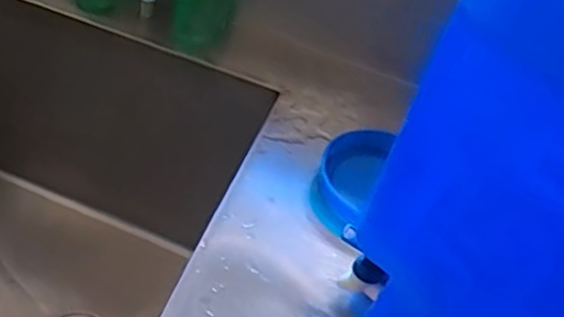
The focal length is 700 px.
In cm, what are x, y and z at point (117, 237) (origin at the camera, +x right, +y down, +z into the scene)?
(-26.0, 12.4, 105.9)

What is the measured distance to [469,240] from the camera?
0.433 metres

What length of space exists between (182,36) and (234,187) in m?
0.215

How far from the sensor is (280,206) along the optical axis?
2.320 feet

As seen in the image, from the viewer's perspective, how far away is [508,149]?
400 mm

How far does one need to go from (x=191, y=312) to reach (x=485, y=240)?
28.1 centimetres

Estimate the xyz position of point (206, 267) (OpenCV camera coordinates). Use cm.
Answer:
(-7.2, 10.1, 63.7)

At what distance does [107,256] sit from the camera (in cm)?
105.4

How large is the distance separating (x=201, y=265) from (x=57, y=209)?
50.2cm

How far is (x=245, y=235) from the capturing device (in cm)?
67.6

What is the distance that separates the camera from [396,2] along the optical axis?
2.586ft

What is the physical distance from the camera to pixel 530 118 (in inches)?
15.31

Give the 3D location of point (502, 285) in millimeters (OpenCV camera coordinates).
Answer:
(124, 74, 428)

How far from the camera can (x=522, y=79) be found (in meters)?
0.387

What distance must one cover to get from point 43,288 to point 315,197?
1.752 ft

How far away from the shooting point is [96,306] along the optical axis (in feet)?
3.385
